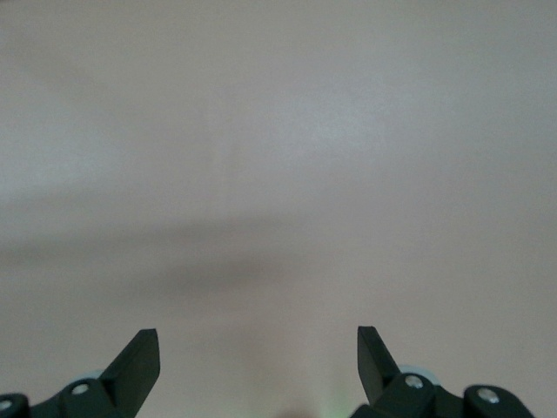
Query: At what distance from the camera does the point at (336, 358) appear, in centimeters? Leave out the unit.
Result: 70.5
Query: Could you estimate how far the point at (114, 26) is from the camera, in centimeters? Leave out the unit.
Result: 62.3
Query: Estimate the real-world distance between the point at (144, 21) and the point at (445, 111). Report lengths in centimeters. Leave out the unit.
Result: 58.8
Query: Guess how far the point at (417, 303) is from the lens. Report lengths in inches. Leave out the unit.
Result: 26.9
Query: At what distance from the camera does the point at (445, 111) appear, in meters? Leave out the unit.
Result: 0.630
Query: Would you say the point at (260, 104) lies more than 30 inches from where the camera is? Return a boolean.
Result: false
